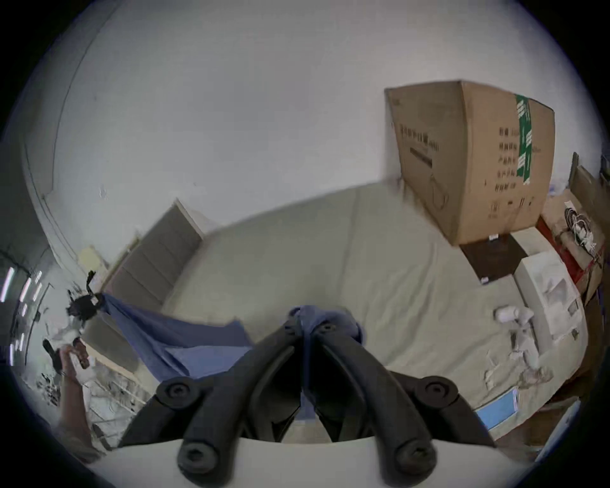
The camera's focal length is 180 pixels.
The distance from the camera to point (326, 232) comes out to 30 in.
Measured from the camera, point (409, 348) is 13 in away.
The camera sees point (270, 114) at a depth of 31 in.
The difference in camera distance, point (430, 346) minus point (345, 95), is -14 in.
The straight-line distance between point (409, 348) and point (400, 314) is 4 in.
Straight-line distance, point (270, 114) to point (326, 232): 27 in.
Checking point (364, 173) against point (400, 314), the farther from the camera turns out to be point (364, 173).
